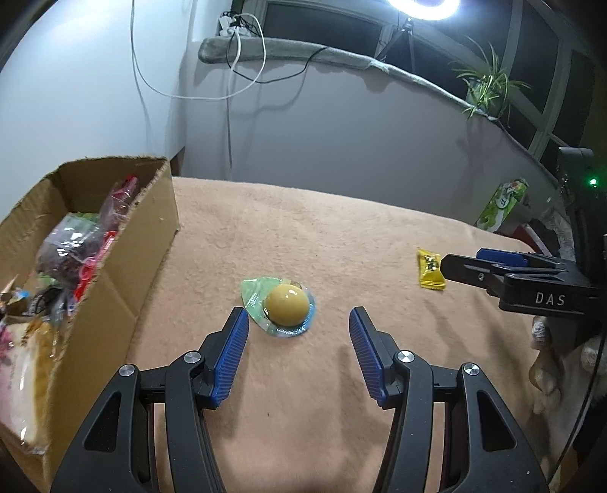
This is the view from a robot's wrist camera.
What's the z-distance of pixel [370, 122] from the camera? 529 mm
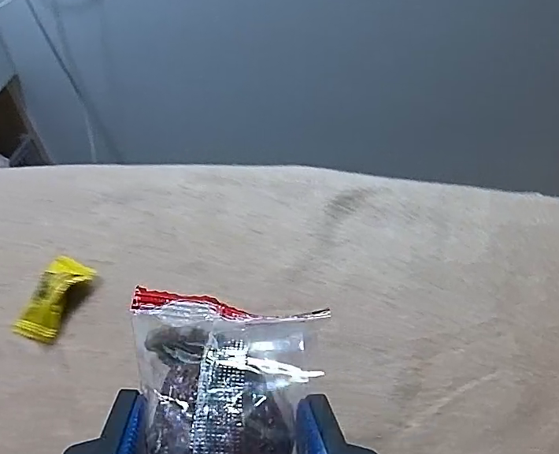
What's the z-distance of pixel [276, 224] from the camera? 241 mm
